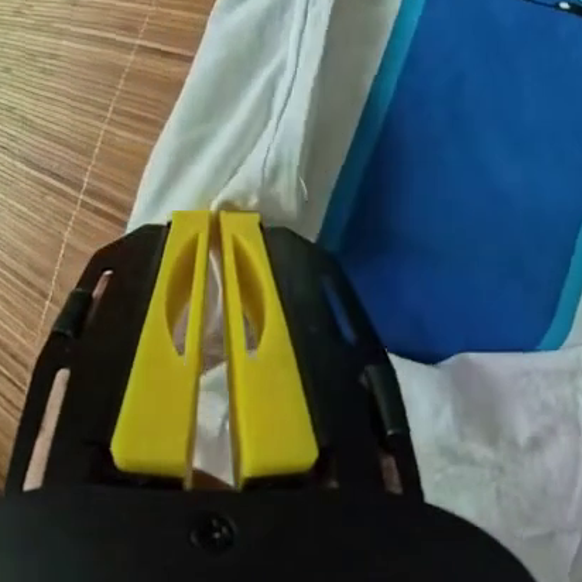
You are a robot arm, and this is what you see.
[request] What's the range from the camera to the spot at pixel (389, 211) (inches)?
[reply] about 8.4 in
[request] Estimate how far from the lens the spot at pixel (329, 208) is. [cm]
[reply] about 21.7 cm
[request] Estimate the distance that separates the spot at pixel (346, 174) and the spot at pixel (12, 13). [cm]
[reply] about 32.1 cm
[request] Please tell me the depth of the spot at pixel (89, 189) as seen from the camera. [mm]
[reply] about 241 mm
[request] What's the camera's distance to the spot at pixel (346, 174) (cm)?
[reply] about 21.3 cm
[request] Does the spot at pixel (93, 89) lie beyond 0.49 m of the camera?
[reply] no
